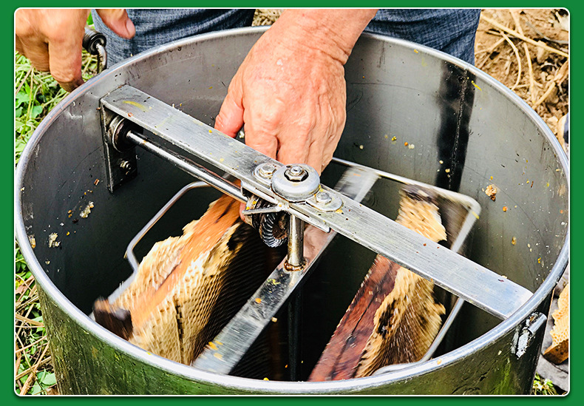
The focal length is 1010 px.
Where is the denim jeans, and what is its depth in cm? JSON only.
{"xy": [208, 21], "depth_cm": 95.1}
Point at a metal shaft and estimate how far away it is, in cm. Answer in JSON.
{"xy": [296, 242], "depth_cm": 78.8}
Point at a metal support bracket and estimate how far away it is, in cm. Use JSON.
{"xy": [338, 221], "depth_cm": 73.0}
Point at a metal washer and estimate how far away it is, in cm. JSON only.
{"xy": [296, 186], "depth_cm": 73.8}
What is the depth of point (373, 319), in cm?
81.8
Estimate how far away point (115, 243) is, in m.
0.903
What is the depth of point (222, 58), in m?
0.902
